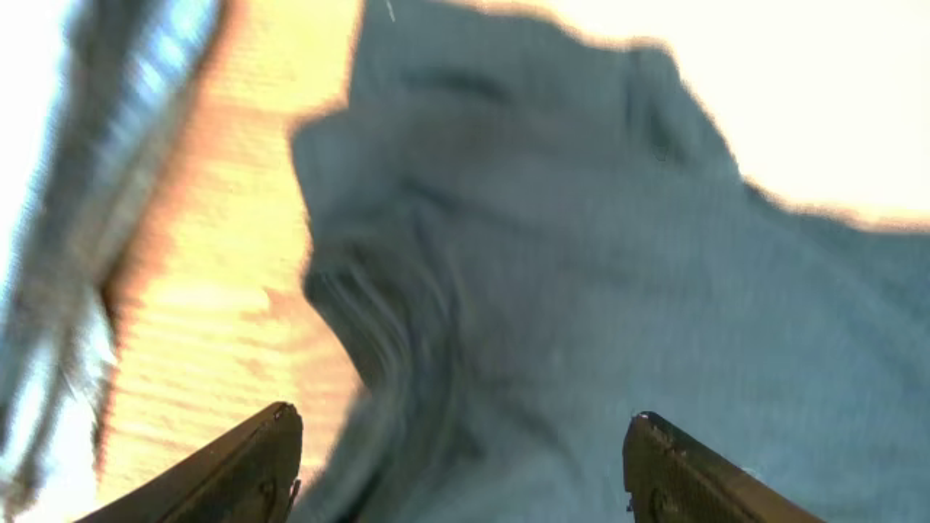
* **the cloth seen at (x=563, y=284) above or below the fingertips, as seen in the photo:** Above
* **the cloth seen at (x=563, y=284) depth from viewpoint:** 21.7 cm
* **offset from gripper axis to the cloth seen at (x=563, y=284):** Right by 4.5 cm, down by 3.2 cm
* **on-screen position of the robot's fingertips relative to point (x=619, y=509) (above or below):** Above
